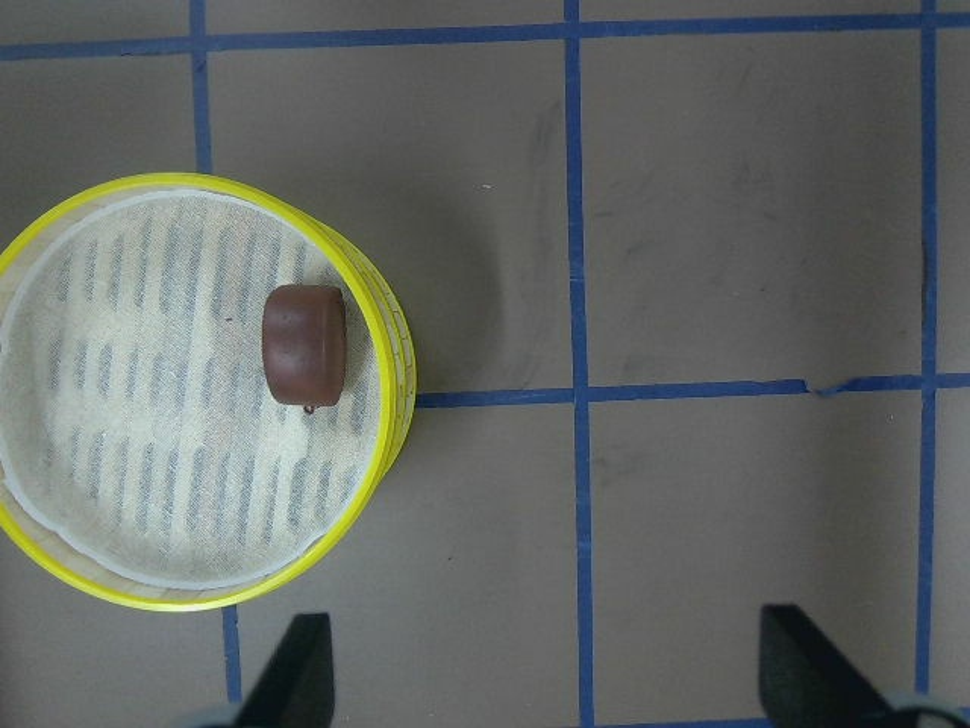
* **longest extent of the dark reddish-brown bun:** 6.2 cm
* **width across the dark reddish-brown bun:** 4.1 cm
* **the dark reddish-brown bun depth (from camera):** 34.6 cm
